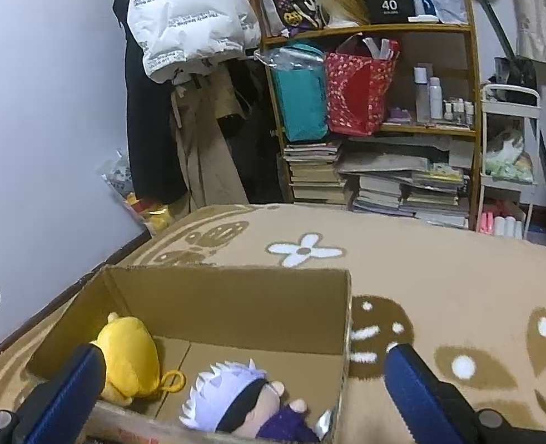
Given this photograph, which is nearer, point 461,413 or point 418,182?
point 461,413

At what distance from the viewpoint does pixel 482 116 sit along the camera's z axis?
2.778 feet

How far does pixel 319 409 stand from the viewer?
26.5 cm

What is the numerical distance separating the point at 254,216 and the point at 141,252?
22.2 cm

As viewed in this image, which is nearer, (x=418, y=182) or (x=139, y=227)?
(x=418, y=182)

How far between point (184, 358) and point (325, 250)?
0.248 m

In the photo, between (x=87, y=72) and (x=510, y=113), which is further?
(x=87, y=72)

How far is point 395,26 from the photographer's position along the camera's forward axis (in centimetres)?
85.5

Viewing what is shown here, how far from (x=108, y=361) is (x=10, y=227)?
1.029m

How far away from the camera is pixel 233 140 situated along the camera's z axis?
4.038 feet

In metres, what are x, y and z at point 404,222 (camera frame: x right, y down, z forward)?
(0.213, -0.002, 0.528)

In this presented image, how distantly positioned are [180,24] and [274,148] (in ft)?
2.133

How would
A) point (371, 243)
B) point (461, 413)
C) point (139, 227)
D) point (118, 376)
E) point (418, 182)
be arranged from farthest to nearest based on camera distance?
point (139, 227) > point (418, 182) > point (371, 243) > point (118, 376) > point (461, 413)

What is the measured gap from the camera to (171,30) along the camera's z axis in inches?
31.18

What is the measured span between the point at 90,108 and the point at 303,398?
1272 mm

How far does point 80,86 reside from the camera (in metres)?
1.086

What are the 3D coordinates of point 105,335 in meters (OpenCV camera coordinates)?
(-0.149, 0.100, 0.267)

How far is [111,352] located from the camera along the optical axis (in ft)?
0.836

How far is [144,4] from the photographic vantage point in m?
0.779

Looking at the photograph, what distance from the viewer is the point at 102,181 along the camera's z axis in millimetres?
1228

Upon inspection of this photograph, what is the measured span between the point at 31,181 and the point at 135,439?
1.115m

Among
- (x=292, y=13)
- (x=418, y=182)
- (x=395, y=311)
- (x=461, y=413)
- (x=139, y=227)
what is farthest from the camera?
(x=139, y=227)

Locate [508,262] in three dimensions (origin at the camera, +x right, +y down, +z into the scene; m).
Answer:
(0.327, 0.048, 0.391)
